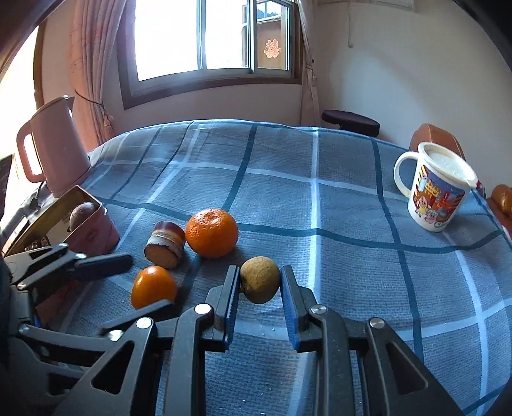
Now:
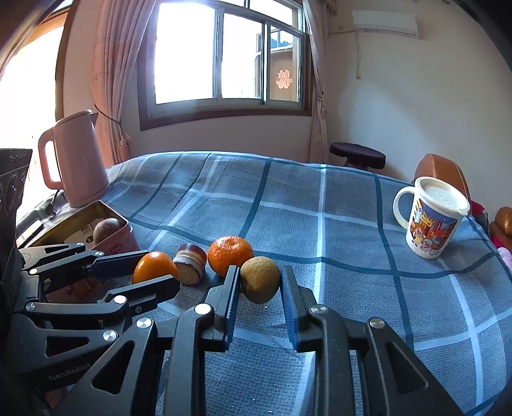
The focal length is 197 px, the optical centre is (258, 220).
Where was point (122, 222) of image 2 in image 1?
[97, 205]
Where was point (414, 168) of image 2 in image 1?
[410, 137]
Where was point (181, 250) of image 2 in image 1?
[156, 229]
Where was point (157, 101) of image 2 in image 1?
[140, 78]
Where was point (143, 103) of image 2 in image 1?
[125, 82]
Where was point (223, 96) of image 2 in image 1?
[208, 67]
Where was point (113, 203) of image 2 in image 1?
[94, 186]
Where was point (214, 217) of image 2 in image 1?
[196, 189]
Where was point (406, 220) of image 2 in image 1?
[408, 188]
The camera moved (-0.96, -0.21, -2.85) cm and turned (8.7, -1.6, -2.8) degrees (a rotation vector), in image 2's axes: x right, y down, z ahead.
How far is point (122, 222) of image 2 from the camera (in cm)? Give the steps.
Match in image 1: (97, 205)
Lens distortion: too large to triangulate
Depth ≈ 20.5 cm
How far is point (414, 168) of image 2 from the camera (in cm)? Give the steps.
Match in image 1: (410, 137)
Lens distortion: too large to triangulate
Depth ≈ 160.5 cm
